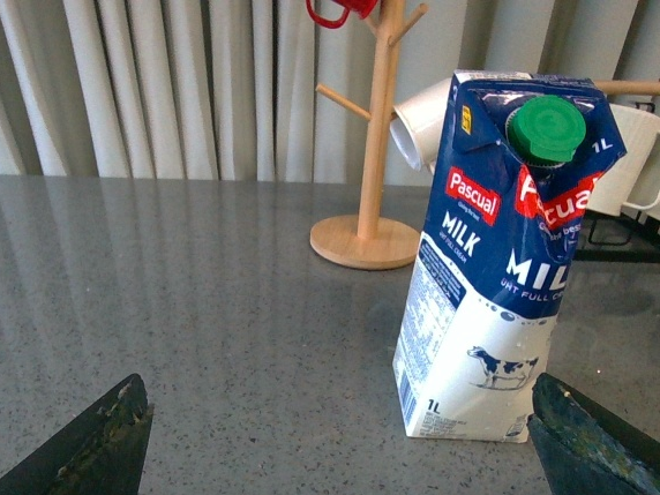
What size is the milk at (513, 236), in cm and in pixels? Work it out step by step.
True size ~ 20.0 cm
Edges: (471, 439), (547, 75)
Apparent size = sqrt((547 - 471)**2 + (439 - 75)**2) = 372 px
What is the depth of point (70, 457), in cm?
7.2
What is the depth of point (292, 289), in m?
0.438
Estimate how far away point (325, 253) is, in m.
0.483
